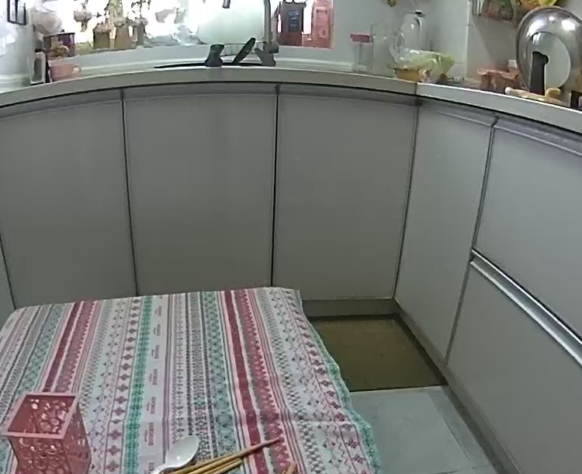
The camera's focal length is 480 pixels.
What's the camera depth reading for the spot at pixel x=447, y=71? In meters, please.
1.51 meters or so.
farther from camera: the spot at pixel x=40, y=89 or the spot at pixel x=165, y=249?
Probably the spot at pixel x=165, y=249.
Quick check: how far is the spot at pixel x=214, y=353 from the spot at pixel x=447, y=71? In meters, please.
Straight line: 1.26 meters.
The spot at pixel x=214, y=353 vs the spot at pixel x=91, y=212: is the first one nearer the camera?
yes
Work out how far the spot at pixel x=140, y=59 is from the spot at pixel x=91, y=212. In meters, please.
Roughly 0.74 meters.
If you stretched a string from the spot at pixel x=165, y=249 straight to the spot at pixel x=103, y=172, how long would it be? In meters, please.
The distance is about 0.29 meters.
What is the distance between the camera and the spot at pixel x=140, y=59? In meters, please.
Approximately 1.69 meters.
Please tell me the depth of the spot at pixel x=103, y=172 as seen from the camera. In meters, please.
I'd say 1.25 meters.
